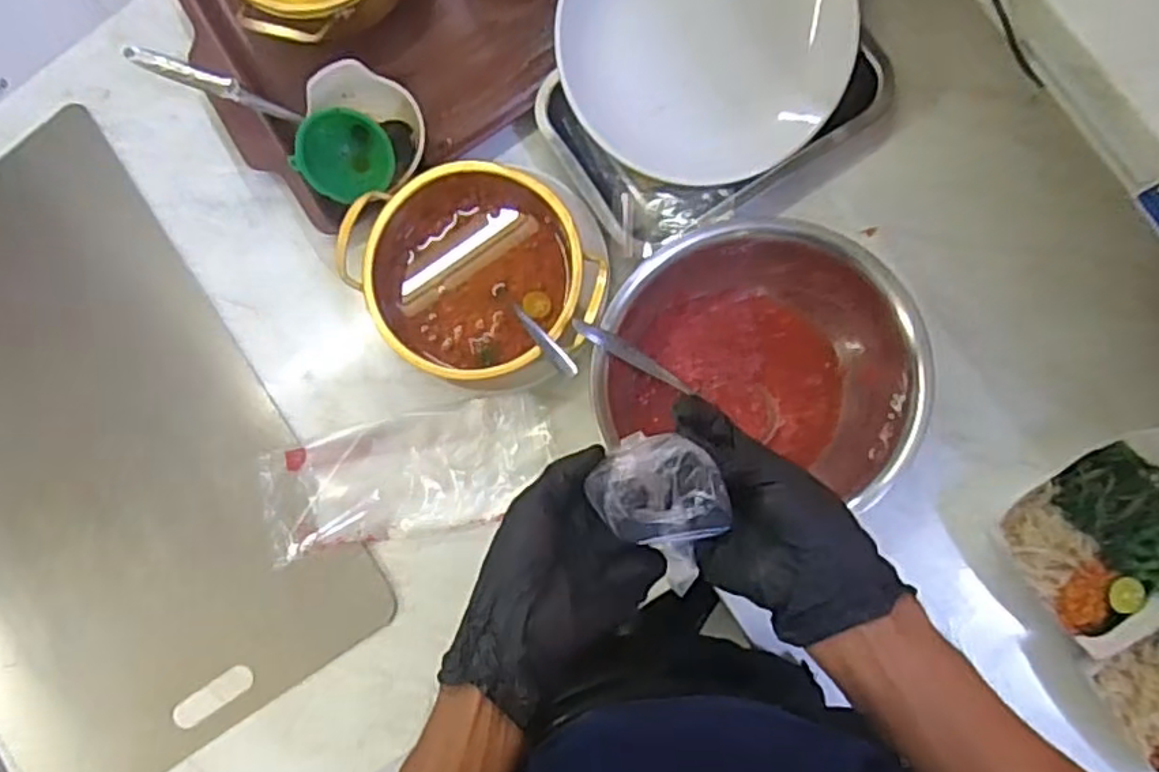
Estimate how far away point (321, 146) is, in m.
0.628
